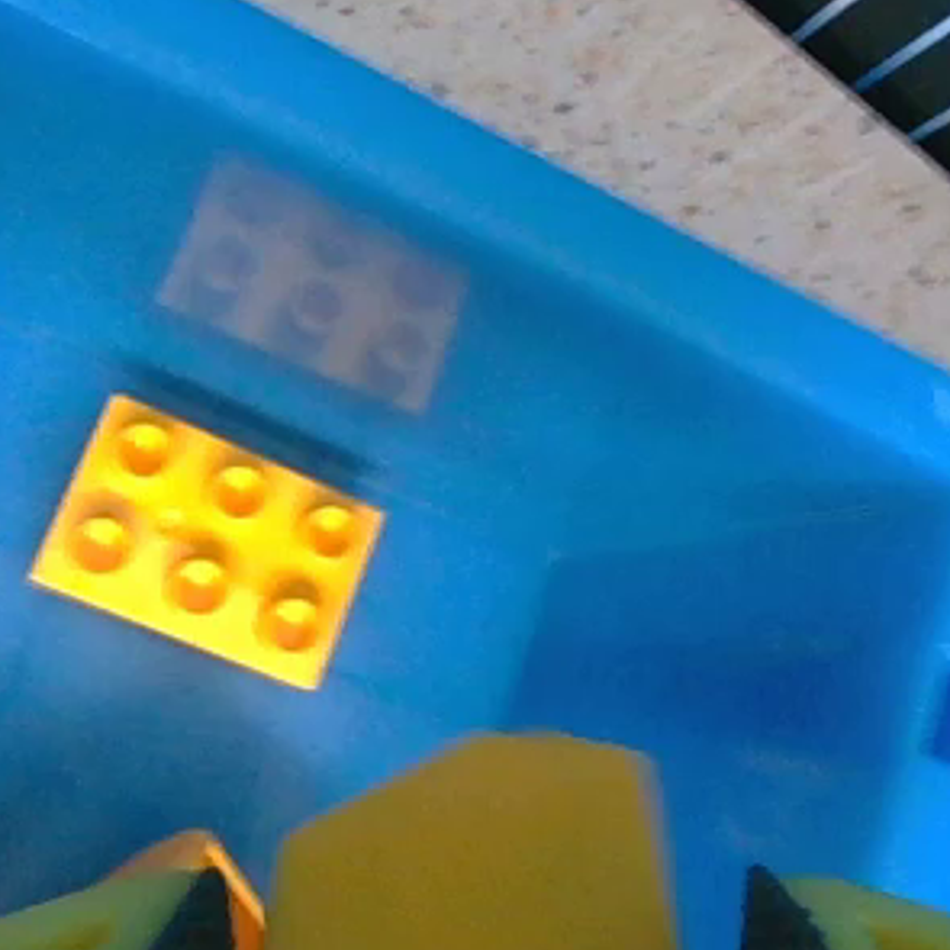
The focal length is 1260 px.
Next: overall length of the flat orange brick.
A. 2.4 centimeters
B. 9.7 centimeters
C. 1.2 centimeters
D. 4.8 centimeters
Answer: D
Before I do anything, I need to know how wide the flat orange brick is.
A. 6.7 centimeters
B. 0.7 centimeters
C. 3.1 centimeters
D. 1.5 centimeters
Answer: C
At what distance from the camera does the flat orange brick appear?
A. 35.7 centimeters
B. 11.1 centimeters
C. 64.1 centimeters
D. 19.9 centimeters
Answer: D
